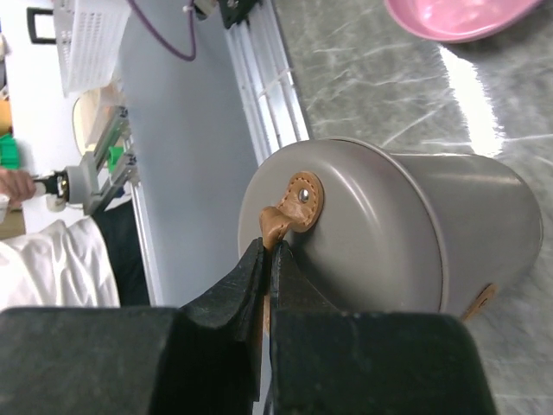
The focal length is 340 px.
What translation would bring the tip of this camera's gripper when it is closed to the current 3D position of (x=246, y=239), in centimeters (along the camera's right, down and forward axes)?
(-1.2, -0.2, 1.6)

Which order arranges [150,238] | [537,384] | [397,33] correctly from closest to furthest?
1. [537,384]
2. [397,33]
3. [150,238]

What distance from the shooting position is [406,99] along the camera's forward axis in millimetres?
274

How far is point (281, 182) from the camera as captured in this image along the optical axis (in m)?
0.145

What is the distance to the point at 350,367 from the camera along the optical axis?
1.19 inches

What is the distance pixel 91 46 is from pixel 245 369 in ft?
2.963

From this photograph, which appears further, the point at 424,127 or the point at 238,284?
the point at 424,127

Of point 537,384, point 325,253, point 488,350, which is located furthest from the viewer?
point 488,350

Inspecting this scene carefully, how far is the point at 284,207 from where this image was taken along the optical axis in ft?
0.452

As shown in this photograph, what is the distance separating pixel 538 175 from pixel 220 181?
37.9cm

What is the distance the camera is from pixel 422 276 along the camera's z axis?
112 millimetres

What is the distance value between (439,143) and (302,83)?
16.5cm

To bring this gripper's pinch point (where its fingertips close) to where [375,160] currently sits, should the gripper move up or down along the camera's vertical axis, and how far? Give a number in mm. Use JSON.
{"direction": "up", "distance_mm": 36}

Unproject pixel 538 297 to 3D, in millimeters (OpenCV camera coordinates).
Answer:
(164, 59, 216)

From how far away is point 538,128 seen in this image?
0.210 m

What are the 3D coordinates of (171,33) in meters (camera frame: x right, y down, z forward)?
(-0.193, -0.298, 0.582)

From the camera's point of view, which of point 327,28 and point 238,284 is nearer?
point 238,284

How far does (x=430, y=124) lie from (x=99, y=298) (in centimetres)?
105.9

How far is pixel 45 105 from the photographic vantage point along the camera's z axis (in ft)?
5.927

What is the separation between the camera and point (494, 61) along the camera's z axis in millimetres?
225

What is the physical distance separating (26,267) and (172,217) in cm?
61.2

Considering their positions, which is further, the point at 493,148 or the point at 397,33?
the point at 397,33

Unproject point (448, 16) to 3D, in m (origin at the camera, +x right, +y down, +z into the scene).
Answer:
(0.115, -0.131, 0.233)

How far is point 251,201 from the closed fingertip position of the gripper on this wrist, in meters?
0.025

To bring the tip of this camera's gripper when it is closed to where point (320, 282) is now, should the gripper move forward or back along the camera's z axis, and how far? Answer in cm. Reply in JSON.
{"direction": "back", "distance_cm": 1.8}

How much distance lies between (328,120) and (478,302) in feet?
0.753

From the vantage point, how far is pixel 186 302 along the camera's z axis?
2.022ft
